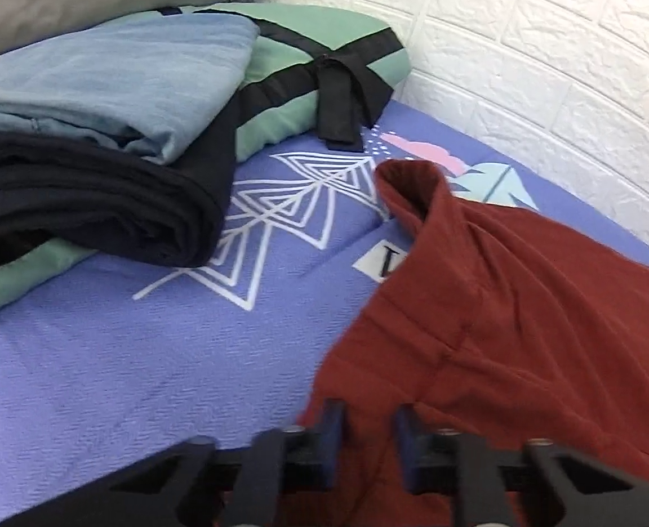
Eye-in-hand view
point (159, 95) z-depth = 19.7cm
far object point (99, 437) vs point (77, 115) = point (77, 115)
point (452, 164) depth estimate = 35.4cm
point (48, 106) camera distance = 15.4cm
depth reading for point (557, 431) = 14.5cm
point (641, 287) distance from viewpoint = 23.6cm
measured distance point (557, 431) to point (641, 287) = 16.8cm
